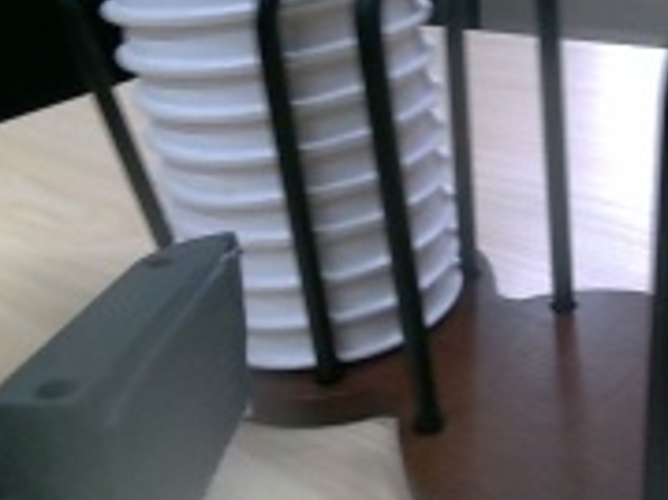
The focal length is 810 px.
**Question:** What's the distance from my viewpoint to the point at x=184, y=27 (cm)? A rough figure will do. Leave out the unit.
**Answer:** 20

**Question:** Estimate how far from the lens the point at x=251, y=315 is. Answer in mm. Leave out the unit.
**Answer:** 235

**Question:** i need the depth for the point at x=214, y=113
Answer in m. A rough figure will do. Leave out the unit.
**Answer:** 0.20

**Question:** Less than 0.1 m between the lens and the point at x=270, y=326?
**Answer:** nope

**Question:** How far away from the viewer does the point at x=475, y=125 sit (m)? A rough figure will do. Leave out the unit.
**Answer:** 0.42

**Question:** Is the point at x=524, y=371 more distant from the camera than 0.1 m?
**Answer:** yep

